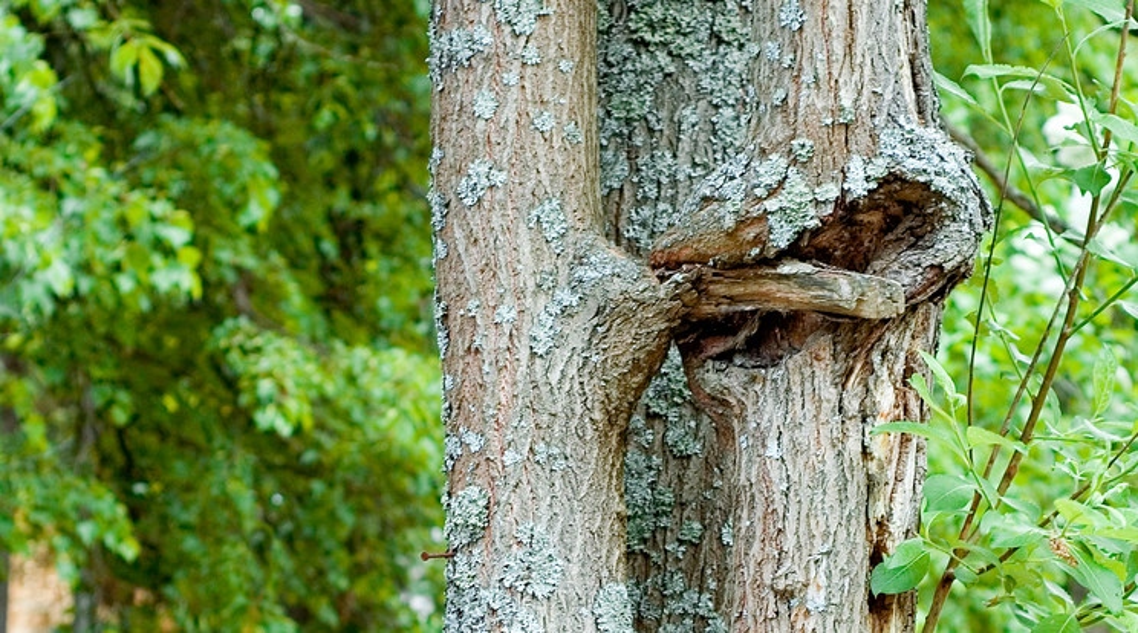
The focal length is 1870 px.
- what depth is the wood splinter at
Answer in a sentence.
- I'd say 1.87 metres.
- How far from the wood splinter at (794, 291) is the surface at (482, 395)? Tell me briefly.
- roughly 0.34 metres
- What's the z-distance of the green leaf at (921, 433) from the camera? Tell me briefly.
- Close to 1.78 metres.
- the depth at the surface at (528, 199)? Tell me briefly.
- 1.97 metres from the camera.
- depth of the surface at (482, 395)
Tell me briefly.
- About 1.95 metres from the camera.
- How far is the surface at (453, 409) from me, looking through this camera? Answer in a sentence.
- It's 1.98 metres away.
